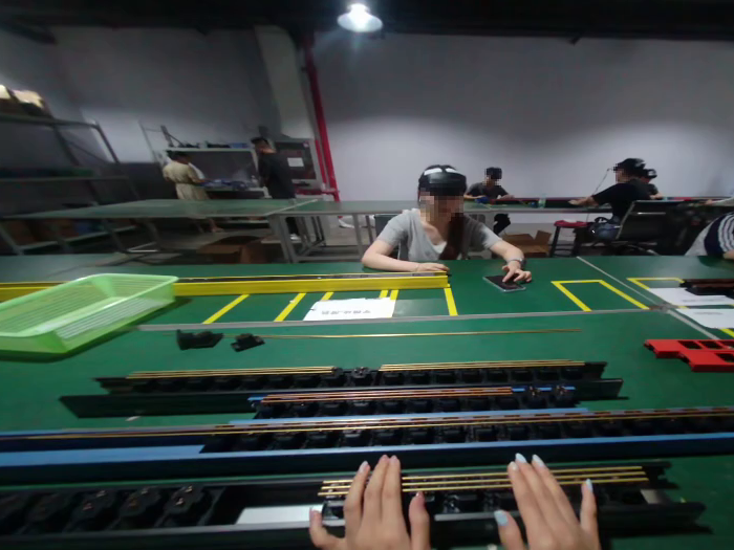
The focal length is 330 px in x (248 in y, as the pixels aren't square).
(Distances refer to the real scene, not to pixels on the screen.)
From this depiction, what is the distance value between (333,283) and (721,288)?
1257mm

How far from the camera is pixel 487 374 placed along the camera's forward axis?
50.0 centimetres

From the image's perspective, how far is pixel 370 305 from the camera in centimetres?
98.0

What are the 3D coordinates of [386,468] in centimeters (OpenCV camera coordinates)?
(1.8, 27.0, 32.9)

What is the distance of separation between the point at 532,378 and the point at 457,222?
1.042 meters

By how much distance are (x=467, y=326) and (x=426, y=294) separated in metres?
0.260

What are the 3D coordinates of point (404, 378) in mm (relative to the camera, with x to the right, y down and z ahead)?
(61, 227, 526)

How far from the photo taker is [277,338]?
33.57 inches

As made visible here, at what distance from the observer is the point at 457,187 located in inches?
48.49

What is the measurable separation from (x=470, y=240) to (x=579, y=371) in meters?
1.092

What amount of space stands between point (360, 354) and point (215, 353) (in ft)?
1.104

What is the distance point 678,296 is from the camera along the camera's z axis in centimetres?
81.9

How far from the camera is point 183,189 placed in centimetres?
777.8

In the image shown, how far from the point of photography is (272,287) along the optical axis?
3.734ft

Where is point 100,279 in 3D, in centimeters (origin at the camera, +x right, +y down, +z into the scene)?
(-81.5, 3.1, 130.7)

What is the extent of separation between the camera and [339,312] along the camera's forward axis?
0.961 m

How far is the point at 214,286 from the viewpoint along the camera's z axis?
3.757ft
